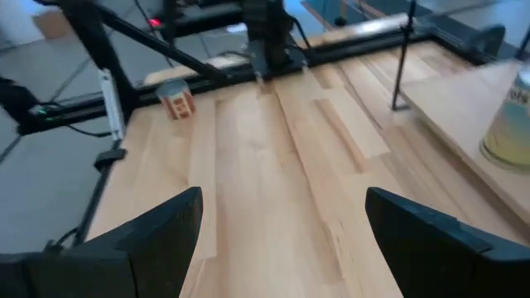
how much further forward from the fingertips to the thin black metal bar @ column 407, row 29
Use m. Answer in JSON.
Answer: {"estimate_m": 0.330}
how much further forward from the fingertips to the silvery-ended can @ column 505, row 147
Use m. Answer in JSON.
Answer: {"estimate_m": 0.177}
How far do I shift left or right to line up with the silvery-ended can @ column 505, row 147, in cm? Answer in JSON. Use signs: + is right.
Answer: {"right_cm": 25.4}
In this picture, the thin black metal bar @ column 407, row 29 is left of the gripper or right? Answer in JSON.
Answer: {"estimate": "right"}
